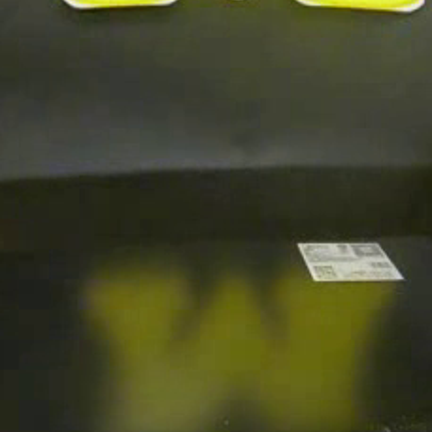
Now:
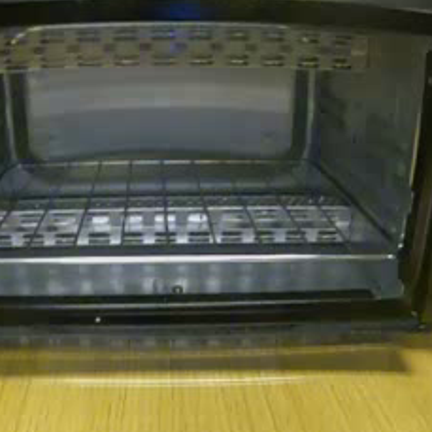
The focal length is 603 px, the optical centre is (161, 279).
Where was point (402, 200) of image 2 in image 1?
out of view
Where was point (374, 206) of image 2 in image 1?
out of view
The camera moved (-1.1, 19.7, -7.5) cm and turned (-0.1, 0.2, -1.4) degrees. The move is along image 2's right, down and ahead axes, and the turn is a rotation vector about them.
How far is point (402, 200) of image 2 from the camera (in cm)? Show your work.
Match in image 1: out of view, so can't triangulate
Depth by eye: about 27.4 cm
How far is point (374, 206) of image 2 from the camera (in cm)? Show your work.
Match in image 1: out of view, so can't triangulate
Depth by eye: about 31.3 cm
